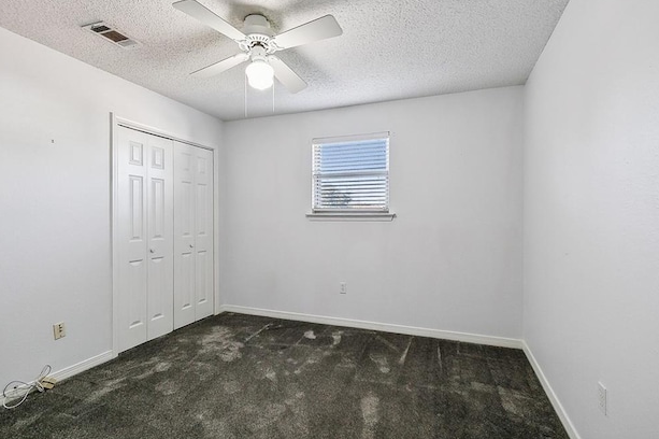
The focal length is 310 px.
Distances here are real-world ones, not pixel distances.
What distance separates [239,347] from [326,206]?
175 centimetres

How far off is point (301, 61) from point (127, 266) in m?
2.41

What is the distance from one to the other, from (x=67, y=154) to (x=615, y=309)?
11.7ft

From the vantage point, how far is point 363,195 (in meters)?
3.49

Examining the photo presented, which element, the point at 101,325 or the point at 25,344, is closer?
the point at 25,344

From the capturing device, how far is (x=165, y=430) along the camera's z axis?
1798 mm

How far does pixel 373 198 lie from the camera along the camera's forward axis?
3443 mm

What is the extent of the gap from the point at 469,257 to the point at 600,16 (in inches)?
82.6

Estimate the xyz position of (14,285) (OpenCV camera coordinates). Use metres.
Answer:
(-2.15, 0.45, 2.12)

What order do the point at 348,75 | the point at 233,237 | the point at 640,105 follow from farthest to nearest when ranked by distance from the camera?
the point at 233,237, the point at 348,75, the point at 640,105

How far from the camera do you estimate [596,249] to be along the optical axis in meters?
1.45

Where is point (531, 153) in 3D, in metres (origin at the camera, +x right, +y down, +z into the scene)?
(1.70, -0.55, 2.60)

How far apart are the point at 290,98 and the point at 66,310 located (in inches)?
107

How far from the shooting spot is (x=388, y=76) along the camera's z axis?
2749 mm

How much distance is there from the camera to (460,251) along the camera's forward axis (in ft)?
10.1

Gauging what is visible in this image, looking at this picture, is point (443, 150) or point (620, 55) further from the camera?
point (443, 150)

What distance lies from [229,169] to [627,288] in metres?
3.91

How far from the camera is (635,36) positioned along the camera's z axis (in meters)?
1.17

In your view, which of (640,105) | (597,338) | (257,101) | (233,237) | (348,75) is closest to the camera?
(640,105)

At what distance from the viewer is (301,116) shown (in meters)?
3.72

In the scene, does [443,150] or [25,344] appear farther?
[443,150]

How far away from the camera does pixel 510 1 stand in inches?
69.8

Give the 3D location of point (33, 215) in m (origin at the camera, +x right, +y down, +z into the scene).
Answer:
(-2.11, -0.03, 2.23)
